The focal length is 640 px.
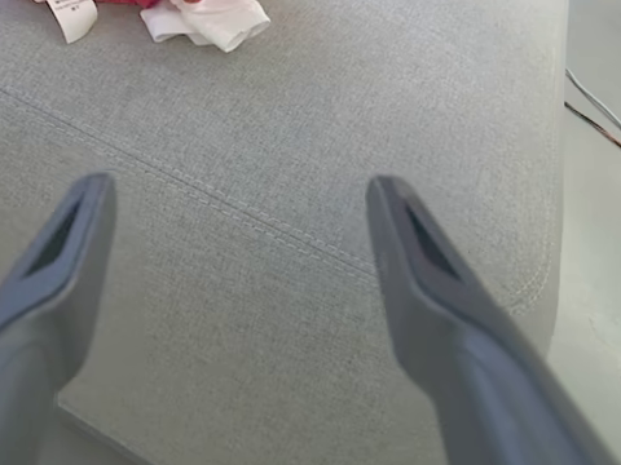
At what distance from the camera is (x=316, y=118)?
0.365m

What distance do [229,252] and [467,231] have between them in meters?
0.128

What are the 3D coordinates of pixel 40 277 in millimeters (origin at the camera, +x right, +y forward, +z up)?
(-37, 83, -6)

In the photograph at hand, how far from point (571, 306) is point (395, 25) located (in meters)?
0.554

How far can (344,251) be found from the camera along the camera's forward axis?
332 mm

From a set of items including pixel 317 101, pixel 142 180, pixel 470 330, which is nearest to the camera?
pixel 470 330

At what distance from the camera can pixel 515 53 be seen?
0.515 m

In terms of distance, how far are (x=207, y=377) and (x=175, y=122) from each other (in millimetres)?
145

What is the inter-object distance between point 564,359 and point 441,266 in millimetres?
779

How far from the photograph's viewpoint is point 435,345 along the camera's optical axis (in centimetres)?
8.8

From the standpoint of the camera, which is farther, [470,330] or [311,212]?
[311,212]

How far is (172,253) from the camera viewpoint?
0.333m

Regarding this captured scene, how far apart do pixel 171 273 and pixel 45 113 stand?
0.114m

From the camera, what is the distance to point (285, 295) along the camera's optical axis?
0.331 metres

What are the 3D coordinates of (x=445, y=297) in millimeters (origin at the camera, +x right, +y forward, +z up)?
(18, 88, -8)

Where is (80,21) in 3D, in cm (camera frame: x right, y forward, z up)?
(-13.5, 34.7, 12.5)

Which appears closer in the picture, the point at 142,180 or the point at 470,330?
the point at 470,330

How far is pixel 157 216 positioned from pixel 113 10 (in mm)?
142

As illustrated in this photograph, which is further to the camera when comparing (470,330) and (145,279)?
(145,279)

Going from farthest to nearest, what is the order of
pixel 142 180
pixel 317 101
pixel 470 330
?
pixel 317 101 → pixel 142 180 → pixel 470 330

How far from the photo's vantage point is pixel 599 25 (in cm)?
175.4

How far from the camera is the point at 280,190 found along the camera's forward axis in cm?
33.6

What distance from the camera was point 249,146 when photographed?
1.126ft
